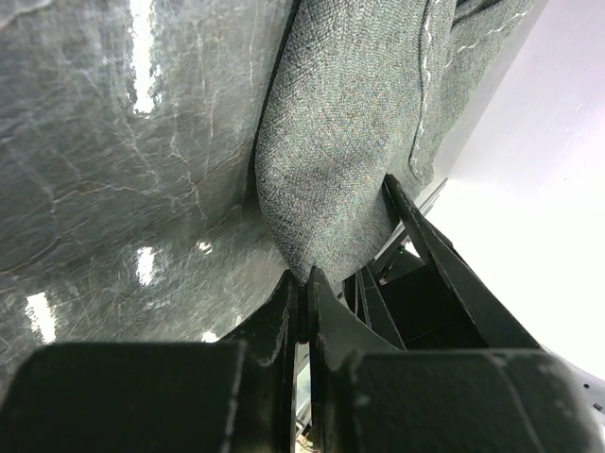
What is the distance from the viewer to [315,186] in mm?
136

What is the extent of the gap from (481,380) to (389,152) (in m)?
0.15

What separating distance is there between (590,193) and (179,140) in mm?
783

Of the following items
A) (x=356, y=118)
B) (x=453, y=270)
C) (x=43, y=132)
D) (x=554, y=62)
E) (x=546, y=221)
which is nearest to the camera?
(x=43, y=132)

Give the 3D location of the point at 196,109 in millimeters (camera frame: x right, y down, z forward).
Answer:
(-27, -29, 89)

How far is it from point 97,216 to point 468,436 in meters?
0.08

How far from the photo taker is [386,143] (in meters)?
0.17

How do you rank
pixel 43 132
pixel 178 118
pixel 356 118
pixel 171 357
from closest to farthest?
pixel 171 357 < pixel 43 132 < pixel 178 118 < pixel 356 118

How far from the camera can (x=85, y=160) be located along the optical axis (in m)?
0.07

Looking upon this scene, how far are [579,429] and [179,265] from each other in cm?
10.9

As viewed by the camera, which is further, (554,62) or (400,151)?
(554,62)

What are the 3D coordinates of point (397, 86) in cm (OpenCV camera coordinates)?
(3.8, -6.1, 15.8)

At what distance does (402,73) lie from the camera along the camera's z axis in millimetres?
156

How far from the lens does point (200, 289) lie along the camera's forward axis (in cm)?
14.1

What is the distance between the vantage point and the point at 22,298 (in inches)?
3.03

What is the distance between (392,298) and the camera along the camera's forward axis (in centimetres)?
23.4

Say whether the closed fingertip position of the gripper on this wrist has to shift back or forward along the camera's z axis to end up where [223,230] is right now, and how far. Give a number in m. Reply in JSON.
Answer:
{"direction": "back", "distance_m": 0.018}

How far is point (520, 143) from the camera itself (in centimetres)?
68.4

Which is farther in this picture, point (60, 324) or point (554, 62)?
point (554, 62)

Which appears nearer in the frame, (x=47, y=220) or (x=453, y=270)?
(x=47, y=220)

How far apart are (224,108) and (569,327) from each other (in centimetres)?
90.0

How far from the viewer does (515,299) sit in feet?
2.68

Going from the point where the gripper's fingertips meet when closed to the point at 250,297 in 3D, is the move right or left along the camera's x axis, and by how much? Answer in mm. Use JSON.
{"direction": "left", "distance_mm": 28}

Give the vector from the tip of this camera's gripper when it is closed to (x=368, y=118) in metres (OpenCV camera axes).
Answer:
(0.026, -0.063, 0.000)

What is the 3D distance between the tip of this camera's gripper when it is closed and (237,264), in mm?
28

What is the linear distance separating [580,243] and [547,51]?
35.5 centimetres

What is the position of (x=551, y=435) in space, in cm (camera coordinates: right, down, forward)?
(1.9, 1.7, 2.9)
